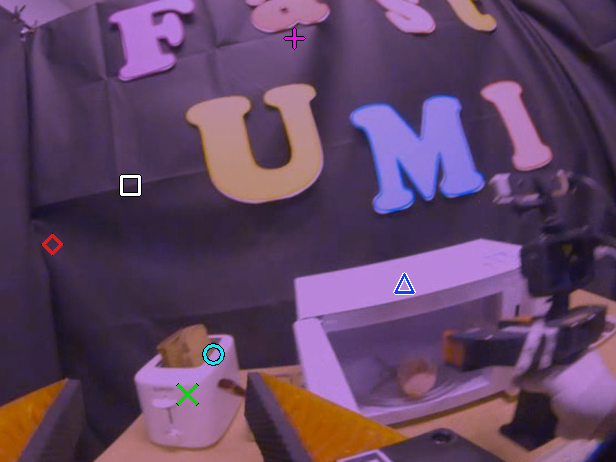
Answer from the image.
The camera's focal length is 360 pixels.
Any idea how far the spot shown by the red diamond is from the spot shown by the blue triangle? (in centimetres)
Roughly 86.8 centimetres in a straight line.
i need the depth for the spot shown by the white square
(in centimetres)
Approximately 84.8 centimetres.
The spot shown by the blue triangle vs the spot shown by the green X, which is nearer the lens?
The spot shown by the green X sits closer.
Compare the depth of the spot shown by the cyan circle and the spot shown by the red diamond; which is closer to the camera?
The spot shown by the cyan circle, by the look of it.
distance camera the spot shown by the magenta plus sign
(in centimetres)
It's 96.9 centimetres away.
